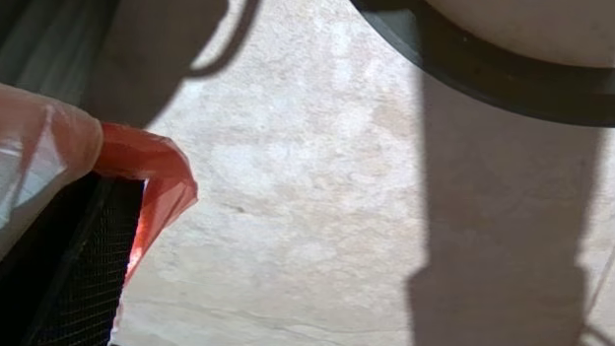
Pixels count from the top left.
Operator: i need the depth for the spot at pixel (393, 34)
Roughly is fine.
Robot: 24 cm
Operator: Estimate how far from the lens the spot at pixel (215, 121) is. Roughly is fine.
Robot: 28 cm
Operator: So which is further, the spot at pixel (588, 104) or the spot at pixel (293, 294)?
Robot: The spot at pixel (293, 294)
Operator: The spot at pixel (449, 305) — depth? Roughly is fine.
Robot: 36 cm
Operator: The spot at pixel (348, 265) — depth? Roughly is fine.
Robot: 35 cm
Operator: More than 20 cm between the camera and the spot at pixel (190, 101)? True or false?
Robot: True
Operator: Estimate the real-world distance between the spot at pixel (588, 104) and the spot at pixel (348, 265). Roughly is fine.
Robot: 16 cm
